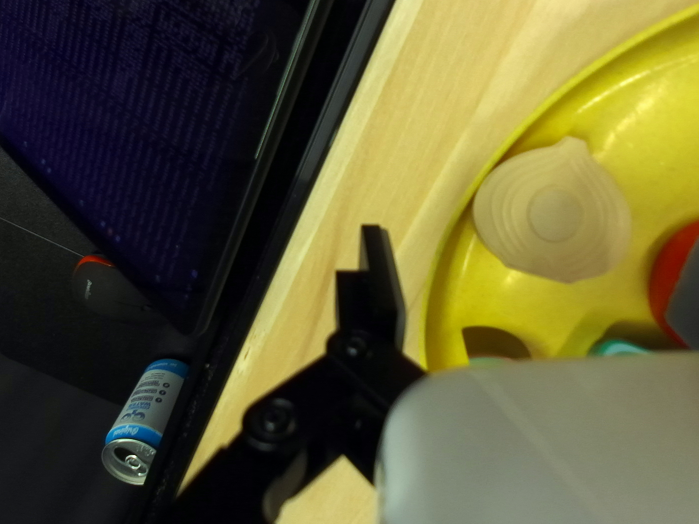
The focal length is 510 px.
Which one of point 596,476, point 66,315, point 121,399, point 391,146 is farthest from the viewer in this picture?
point 121,399

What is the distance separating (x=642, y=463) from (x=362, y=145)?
6.26 inches

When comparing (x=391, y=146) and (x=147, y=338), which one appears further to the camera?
(x=147, y=338)

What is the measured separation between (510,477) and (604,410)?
0.058 ft

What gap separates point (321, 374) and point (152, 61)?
0.161 m

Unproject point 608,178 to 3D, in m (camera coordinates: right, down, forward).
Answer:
(0.092, -0.030, 0.189)

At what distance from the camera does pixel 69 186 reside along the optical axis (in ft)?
0.827

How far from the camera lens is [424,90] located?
19.4 cm

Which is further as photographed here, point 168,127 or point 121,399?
point 121,399

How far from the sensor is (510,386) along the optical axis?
75 millimetres

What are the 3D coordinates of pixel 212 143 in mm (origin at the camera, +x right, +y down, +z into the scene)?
(-53, -46, 195)

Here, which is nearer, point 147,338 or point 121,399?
point 147,338

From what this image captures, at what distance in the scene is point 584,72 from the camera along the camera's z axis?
16.3 cm

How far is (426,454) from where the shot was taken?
67 millimetres

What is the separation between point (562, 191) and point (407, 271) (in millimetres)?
71

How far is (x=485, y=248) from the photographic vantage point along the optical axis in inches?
8.54

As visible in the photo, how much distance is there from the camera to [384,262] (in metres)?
0.124

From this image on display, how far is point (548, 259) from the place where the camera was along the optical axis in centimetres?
19.8

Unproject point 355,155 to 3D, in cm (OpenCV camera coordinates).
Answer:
(0.2, -4.3, 20.6)

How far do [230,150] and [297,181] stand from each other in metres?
0.033

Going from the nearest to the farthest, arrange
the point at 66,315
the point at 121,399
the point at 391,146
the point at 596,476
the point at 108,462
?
1. the point at 596,476
2. the point at 391,146
3. the point at 108,462
4. the point at 66,315
5. the point at 121,399

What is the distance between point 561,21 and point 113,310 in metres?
0.455

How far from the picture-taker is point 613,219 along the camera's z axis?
0.191 m
